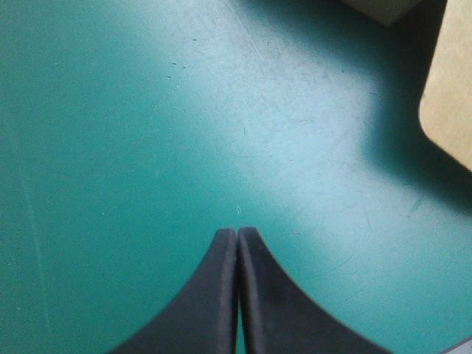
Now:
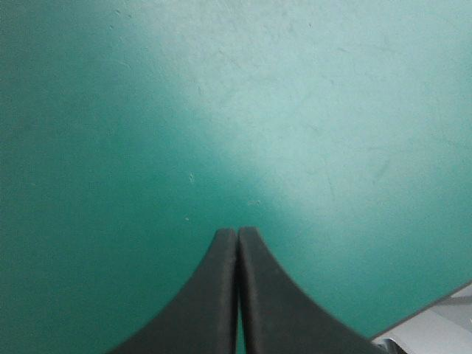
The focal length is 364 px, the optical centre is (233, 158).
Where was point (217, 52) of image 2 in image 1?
[261, 97]
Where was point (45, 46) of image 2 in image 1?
[114, 95]
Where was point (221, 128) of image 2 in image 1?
[264, 165]
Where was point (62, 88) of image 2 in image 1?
[127, 130]
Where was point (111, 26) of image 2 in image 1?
[169, 77]
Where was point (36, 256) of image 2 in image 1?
[101, 277]
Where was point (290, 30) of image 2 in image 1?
[327, 77]
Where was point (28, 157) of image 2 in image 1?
[97, 190]
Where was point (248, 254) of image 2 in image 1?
on the gripper
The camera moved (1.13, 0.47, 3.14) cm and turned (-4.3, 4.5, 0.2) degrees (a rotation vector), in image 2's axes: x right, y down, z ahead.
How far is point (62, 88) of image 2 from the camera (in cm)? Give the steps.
Same point in image 1: (127, 130)
Lens distortion: small
Without the rotation = (127, 130) rotated by (4.3, -4.5, -0.2) degrees = (94, 102)
Disparity in x = 94 - 62 = 32 px
Pixels from centre = 94 - 233 = -139 px
Depth = (focal length * move right - pixels from centre * move ahead) / disparity = (364 * 1.13 - (-139) * 3.14) / 32 = (411.32 - (-436.46)) / 32 = 847.78 / 32 = 26.5 cm
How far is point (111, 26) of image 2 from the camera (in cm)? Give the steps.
Same point in image 1: (169, 77)
Lens distortion: small
Without the rotation = (169, 77) rotated by (4.3, -4.5, -0.2) degrees = (137, 46)
Disparity in x = 137 - 111 = 26 px
Pixels from centre = 137 - 233 = -96 px
Depth = (focal length * move right - pixels from centre * move ahead) / disparity = (364 * 1.13 - (-96) * 3.14) / 26 = (411.32 - (-301.44)) / 26 = 712.76 / 26 = 27.4 cm
